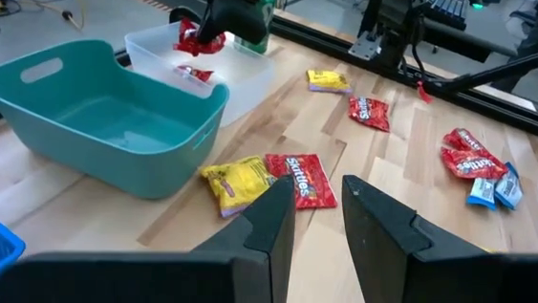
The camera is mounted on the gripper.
If the blue-white candy packet at 508,189 and the yellow candy packet at 241,179 got mixed up and traded places, where would the yellow candy packet at 241,179 sit relative to the blue-white candy packet at 508,189 afterward, left or right?
=> right
Suppose a robot labels objects in order along a horizontal pass, and the yellow candy packet at 241,179 gets a later label than the blue-white candy packet at 508,189. Did it start at the right or left?
=> right
